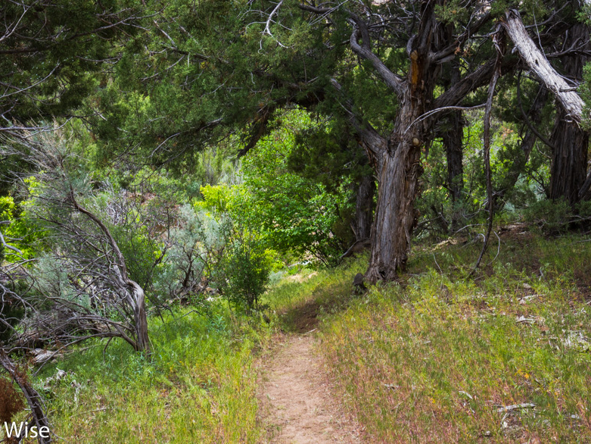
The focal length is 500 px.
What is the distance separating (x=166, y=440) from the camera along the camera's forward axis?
435 cm

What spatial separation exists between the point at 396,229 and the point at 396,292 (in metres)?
1.48

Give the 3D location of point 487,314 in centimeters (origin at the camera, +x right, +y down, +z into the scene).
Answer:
(208, 100, 548)

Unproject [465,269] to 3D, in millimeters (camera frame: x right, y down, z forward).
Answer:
(2641, 734, 7863)

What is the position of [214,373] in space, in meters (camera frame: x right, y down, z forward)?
(-0.96, 1.80, 5.99)

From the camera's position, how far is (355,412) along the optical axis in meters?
4.73

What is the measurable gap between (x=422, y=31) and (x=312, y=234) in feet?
24.0

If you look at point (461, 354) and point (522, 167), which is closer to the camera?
point (461, 354)

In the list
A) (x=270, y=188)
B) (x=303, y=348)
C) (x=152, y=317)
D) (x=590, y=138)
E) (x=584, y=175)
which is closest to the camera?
(x=590, y=138)

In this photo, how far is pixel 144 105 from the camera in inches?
363

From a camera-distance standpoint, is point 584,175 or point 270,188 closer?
point 584,175

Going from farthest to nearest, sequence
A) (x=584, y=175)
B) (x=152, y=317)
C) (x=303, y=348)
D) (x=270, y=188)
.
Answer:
(x=270, y=188), (x=152, y=317), (x=584, y=175), (x=303, y=348)

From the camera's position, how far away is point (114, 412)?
500cm

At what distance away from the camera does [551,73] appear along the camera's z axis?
5.07m

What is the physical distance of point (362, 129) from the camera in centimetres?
922

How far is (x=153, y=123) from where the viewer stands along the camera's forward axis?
8.19 m

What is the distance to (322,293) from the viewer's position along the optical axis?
10.7m

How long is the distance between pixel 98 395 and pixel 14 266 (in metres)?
1.76

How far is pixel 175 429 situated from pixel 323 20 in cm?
891

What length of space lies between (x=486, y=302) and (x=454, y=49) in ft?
14.4

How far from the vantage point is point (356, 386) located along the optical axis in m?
5.06

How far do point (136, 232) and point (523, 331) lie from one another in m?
7.98

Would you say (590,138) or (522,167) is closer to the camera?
(590,138)
